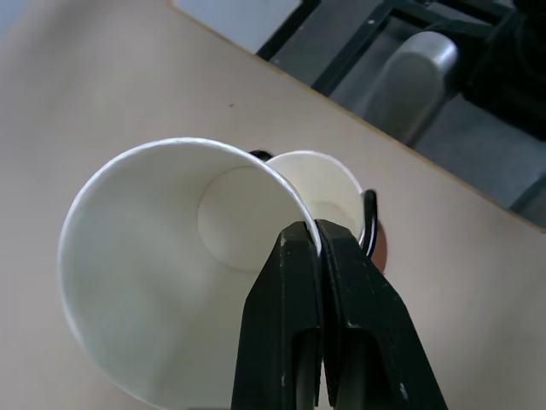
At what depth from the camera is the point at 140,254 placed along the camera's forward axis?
118 millimetres

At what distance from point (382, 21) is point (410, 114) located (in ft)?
2.504

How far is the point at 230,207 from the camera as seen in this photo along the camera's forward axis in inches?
5.88

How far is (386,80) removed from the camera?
426mm

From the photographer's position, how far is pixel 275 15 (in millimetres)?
1086

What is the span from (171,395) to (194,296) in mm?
53

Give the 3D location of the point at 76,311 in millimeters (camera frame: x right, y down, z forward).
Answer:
(-52, 28, 87)

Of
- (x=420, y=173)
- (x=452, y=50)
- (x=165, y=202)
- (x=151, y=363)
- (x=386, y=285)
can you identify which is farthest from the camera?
(x=452, y=50)

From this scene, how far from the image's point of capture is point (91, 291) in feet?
0.306

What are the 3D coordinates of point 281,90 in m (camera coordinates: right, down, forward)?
(0.009, -0.115, 0.334)

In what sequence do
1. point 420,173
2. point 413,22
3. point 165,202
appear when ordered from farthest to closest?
1. point 413,22
2. point 420,173
3. point 165,202

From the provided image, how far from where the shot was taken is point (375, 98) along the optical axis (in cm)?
44.9

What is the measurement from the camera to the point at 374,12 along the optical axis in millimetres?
1048

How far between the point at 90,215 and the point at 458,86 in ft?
1.491

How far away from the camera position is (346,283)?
6.6 cm

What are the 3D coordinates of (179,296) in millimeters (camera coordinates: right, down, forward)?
(-37, 36, 133)

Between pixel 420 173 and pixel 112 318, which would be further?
pixel 420 173

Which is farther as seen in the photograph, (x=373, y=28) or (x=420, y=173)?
(x=373, y=28)

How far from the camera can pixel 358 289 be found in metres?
0.065

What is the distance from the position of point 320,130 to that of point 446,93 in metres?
0.206

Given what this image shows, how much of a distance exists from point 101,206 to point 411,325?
0.263 feet

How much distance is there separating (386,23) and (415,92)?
0.776m
